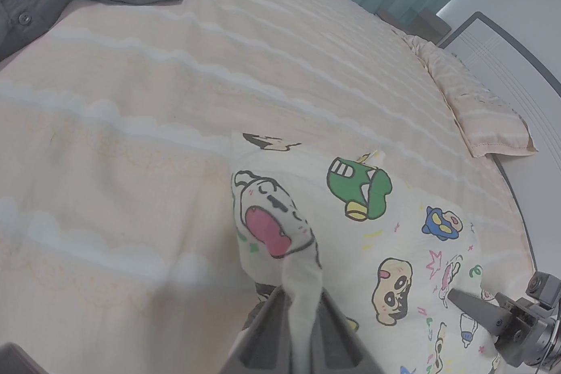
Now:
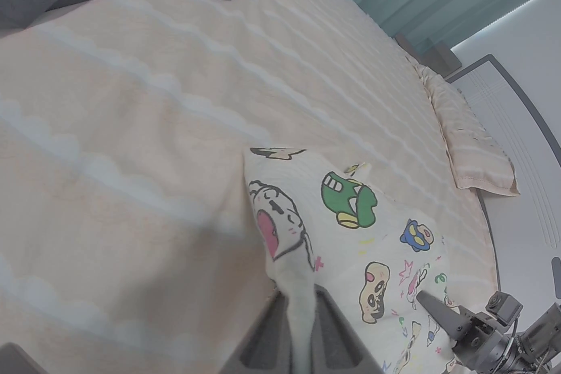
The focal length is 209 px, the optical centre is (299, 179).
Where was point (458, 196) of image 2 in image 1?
[476, 166]
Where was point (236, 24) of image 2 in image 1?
[186, 25]
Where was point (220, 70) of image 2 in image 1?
[168, 79]
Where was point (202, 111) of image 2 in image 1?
[146, 133]
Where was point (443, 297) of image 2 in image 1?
[479, 291]
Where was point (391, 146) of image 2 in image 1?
[393, 125]
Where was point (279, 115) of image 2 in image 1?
[245, 117]
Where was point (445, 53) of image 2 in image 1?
[431, 19]
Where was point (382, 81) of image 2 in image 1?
[371, 57]
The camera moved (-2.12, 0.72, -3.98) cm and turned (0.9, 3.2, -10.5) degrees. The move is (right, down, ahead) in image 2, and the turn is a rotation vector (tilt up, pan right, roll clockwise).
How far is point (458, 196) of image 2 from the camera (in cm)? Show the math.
Match in image 1: (476, 166)
Lens distortion: too large to triangulate
Depth: about 53.3 cm
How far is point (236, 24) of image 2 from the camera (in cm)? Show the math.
Match in image 1: (186, 25)
Lens distortion: too large to triangulate
Depth: about 20.8 cm
